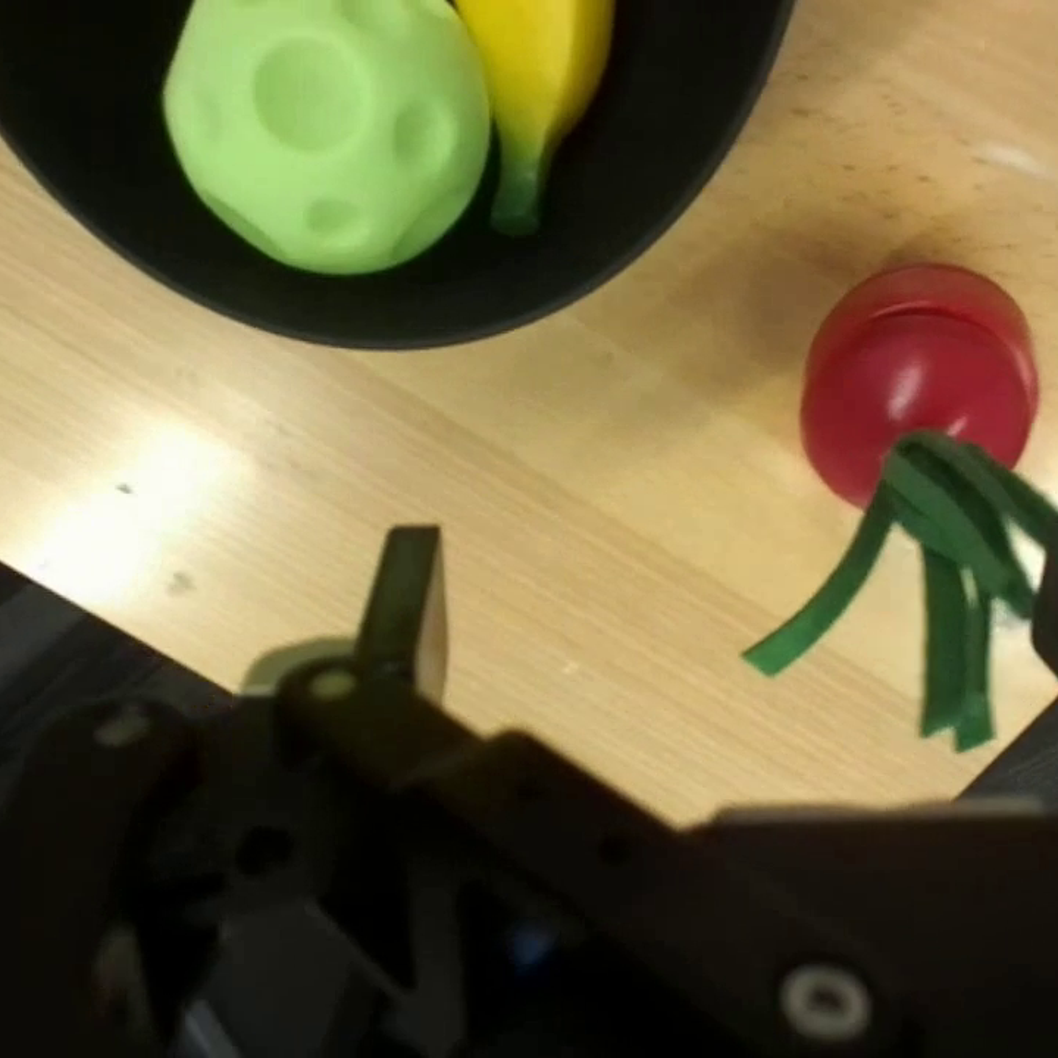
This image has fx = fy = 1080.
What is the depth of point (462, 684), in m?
0.332
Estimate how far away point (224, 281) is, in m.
0.223
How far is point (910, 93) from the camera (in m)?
0.245
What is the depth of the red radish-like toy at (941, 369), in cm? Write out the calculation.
Real size ≈ 5.0 cm
Edge pixels: (799, 408), (1033, 345)
Size in the image = √((1033 - 799)² + (408 - 345)²) = 242 px
Distance from the camera = focal length · real size / size in the image = 1080 · 5.0 / 242 = 22.3 cm
